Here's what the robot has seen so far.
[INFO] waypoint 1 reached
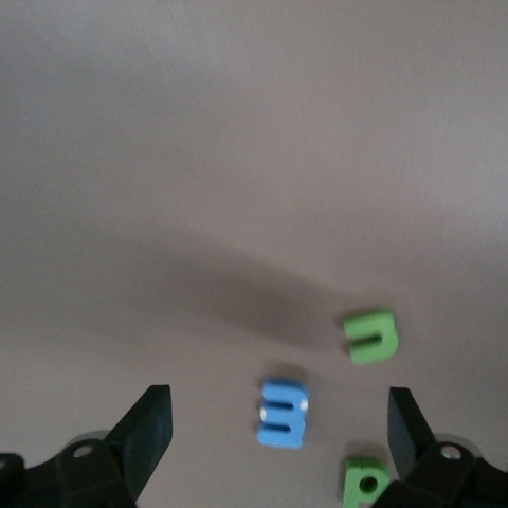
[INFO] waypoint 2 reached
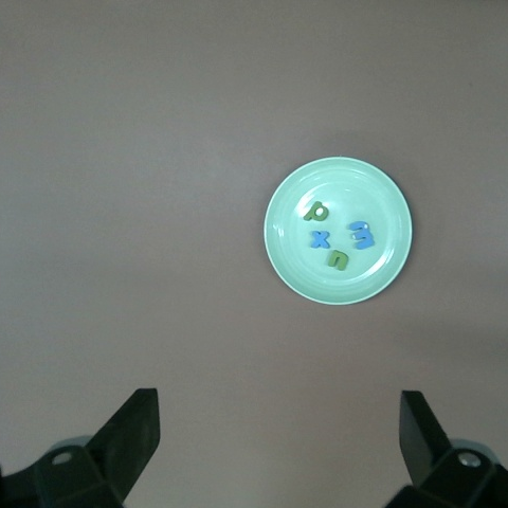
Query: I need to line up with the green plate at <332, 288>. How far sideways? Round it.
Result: Right by 5 cm
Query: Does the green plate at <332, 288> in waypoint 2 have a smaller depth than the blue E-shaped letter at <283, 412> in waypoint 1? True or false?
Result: False
